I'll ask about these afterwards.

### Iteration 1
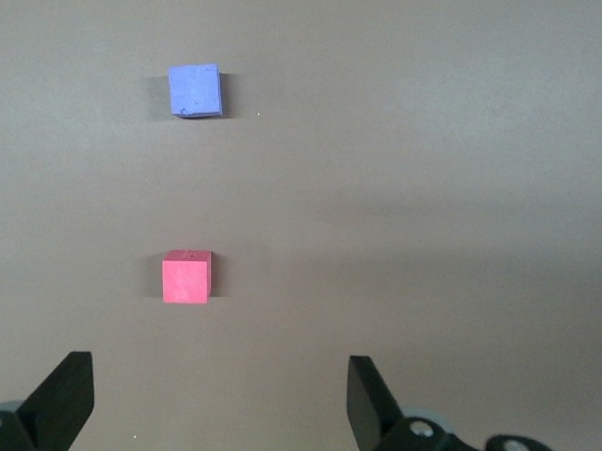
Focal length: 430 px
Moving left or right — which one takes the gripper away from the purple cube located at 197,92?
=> Right
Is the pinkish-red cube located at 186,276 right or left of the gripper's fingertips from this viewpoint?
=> Left
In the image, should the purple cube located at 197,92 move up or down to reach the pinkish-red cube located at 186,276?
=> Down

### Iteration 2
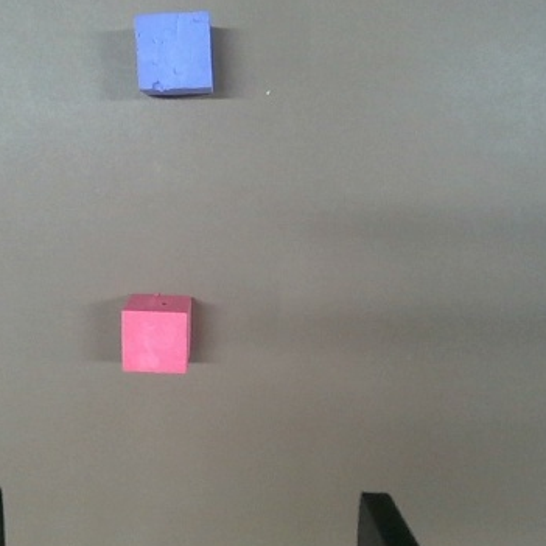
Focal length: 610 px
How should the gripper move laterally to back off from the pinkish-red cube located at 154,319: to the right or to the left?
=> Right
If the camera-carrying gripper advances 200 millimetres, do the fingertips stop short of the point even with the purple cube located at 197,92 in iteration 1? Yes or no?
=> Yes
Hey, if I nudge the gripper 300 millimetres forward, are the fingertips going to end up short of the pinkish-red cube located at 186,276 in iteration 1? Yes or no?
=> Yes
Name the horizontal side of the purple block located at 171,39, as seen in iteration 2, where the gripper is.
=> Right
